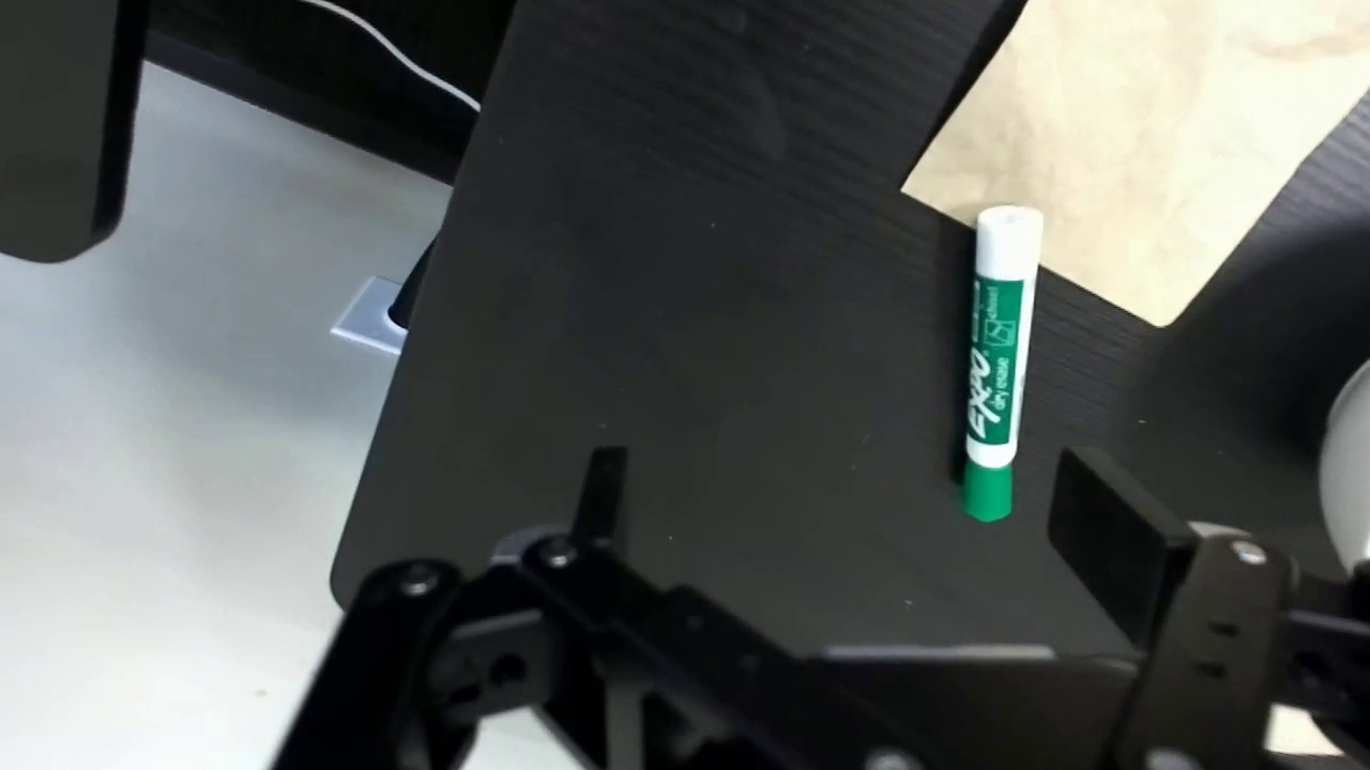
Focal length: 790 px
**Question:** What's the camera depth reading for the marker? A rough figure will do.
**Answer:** ~0.24 m.

